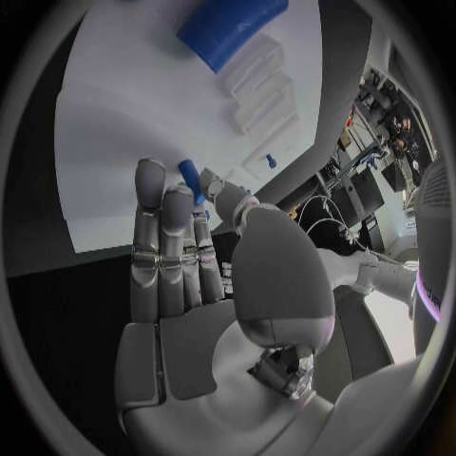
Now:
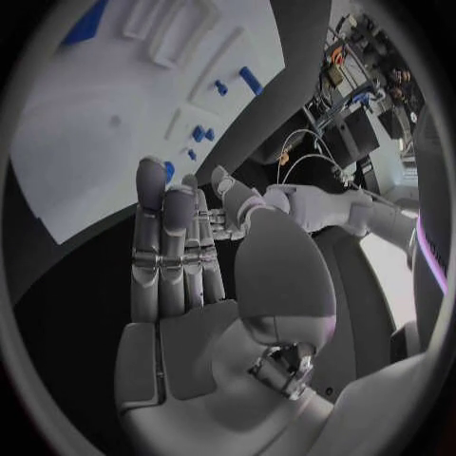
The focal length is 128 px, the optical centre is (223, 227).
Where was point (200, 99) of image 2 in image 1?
[251, 166]
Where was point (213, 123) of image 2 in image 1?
[251, 186]
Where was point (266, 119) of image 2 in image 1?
[288, 184]
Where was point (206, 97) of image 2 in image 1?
[256, 166]
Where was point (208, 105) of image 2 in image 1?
[254, 172]
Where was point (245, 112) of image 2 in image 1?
[275, 179]
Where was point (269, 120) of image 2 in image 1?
[290, 184]
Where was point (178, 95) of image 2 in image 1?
[237, 159]
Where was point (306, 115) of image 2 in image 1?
[318, 179]
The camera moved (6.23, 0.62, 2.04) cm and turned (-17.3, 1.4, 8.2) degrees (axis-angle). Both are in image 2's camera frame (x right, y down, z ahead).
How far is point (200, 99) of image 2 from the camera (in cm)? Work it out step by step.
Same point in image 1: (251, 166)
Lens distortion: too large to triangulate
Depth by eye ≈ 15.5 cm
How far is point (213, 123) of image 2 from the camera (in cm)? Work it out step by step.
Same point in image 1: (251, 186)
Lens distortion: too large to triangulate
Depth by eye ≈ 23.3 cm
